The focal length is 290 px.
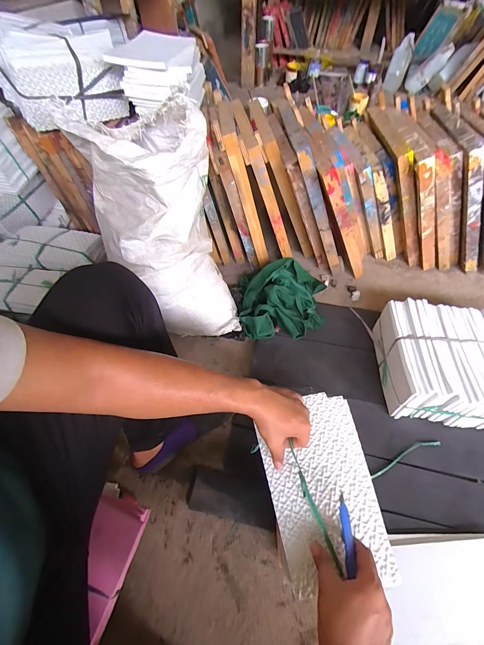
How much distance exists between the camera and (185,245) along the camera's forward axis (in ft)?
2.340

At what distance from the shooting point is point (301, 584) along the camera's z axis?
1.374 feet

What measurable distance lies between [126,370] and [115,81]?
80.9 centimetres

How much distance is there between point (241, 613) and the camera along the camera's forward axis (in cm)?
55.5

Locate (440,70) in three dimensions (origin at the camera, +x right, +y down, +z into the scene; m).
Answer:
(1.328, -1.688, 1.935)

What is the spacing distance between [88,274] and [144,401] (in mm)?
211

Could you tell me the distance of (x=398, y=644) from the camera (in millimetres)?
528

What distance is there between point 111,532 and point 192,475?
210 mm

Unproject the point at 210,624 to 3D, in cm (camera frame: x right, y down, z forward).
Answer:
(-6.1, 57.7, 55.1)

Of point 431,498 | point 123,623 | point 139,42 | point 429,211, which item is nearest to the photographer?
point 123,623

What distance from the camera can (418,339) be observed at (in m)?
0.740

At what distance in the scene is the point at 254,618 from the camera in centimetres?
55.0

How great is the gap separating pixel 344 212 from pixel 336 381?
494mm

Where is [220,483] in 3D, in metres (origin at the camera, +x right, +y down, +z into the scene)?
(-0.051, 0.381, 0.683)

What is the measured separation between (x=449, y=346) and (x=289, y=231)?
27.13 inches

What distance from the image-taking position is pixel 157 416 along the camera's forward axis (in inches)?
16.26

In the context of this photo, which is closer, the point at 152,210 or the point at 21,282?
the point at 152,210

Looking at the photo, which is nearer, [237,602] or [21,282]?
[237,602]

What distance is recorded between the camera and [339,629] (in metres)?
0.327

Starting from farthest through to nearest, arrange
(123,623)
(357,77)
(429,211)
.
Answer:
(357,77) > (429,211) > (123,623)

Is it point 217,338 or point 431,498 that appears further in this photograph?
point 217,338

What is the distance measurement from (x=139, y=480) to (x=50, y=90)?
96.7cm

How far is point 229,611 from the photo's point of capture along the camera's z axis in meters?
0.560
